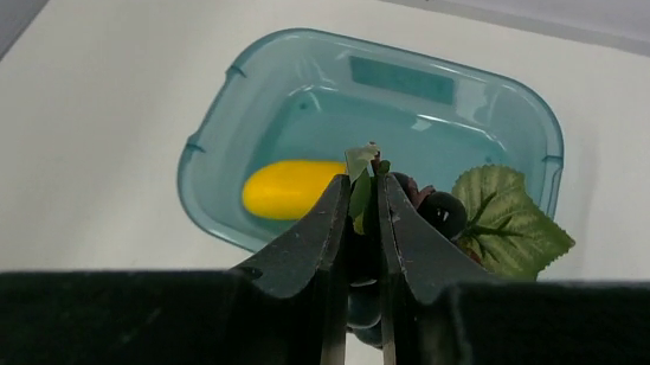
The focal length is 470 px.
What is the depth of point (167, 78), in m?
0.623
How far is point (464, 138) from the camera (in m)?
0.545
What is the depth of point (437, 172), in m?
0.531
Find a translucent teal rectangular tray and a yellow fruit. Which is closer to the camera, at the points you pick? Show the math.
Translucent teal rectangular tray: at (307, 95), depth ≈ 58.7 cm
Yellow fruit: at (285, 187), depth ≈ 47.7 cm
Comparison: 47.7 < 58.7
Closer to the camera: yellow fruit
